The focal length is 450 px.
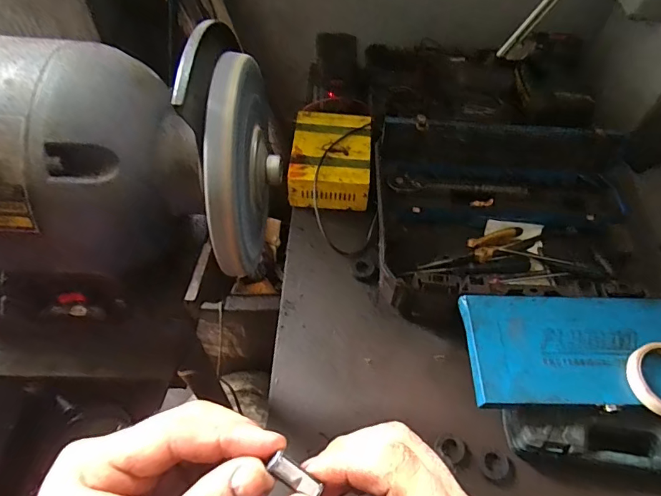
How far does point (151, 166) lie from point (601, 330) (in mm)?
592

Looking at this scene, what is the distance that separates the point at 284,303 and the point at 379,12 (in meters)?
0.79

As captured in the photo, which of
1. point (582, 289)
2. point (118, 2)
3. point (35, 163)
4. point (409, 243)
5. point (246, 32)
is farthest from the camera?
point (246, 32)

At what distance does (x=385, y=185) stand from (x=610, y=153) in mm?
415

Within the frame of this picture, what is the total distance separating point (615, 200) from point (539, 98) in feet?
1.10

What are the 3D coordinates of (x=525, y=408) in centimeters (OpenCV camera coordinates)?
(24.4, 20.0, 54.4)

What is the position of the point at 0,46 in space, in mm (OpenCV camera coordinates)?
(-176, -108, 255)

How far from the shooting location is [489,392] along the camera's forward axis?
0.54 meters

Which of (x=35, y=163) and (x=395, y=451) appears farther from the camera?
(x=35, y=163)

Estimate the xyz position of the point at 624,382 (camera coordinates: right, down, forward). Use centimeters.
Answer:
(37.1, 17.0, 54.0)

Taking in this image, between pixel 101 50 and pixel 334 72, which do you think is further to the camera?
pixel 334 72

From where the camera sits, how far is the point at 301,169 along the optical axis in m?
0.76

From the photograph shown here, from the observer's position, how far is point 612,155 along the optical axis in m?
0.78

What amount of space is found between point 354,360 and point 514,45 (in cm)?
70.7

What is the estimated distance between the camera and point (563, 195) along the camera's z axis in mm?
789

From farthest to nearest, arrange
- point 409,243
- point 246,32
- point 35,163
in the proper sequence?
point 246,32 → point 409,243 → point 35,163

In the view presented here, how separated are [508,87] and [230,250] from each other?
849mm

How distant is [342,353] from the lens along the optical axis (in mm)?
662

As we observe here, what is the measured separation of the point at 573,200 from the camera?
788mm

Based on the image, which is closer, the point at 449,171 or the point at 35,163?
the point at 35,163

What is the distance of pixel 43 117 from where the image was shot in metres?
0.24

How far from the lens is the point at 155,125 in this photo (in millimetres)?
271

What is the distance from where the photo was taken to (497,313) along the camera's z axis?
604 millimetres
